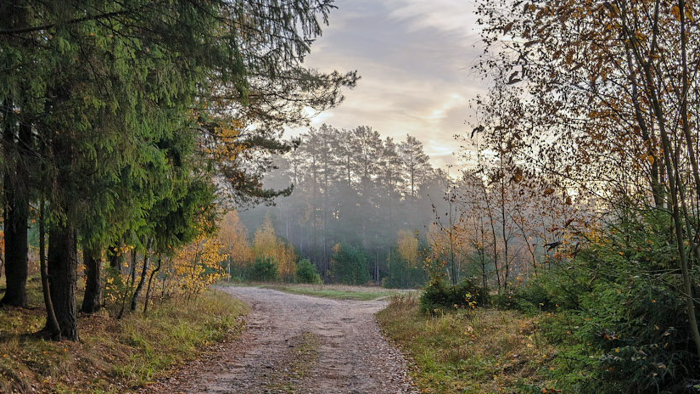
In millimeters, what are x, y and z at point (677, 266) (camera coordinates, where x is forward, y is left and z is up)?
(6330, -3324, -701)

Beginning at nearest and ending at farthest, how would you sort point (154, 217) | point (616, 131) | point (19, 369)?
point (616, 131)
point (19, 369)
point (154, 217)

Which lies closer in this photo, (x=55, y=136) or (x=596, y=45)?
(x=596, y=45)

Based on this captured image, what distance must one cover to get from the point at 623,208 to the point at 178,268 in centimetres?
1526

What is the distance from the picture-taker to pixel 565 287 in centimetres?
754

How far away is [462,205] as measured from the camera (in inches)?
908

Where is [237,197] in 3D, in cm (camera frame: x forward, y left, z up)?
(1969, 345, -1)

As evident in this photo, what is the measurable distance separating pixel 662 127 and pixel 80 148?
8290 mm

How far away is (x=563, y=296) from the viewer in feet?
24.8

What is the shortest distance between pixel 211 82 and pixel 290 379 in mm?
6270

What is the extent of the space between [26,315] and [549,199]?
12227 mm

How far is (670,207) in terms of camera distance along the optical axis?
5843mm

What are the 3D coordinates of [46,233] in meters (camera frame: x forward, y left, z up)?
(12.03, 5.65, -0.69)

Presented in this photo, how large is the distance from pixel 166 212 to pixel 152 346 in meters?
3.19

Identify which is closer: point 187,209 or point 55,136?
point 55,136

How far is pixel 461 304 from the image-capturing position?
62.6 feet

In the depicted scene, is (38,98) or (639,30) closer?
(639,30)

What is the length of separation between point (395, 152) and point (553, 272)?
55493 mm

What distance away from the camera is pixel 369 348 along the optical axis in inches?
609

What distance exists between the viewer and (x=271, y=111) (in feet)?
59.0

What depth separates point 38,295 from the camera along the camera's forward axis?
16.5m

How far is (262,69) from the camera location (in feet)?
28.8

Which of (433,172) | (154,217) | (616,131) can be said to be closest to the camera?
(616,131)
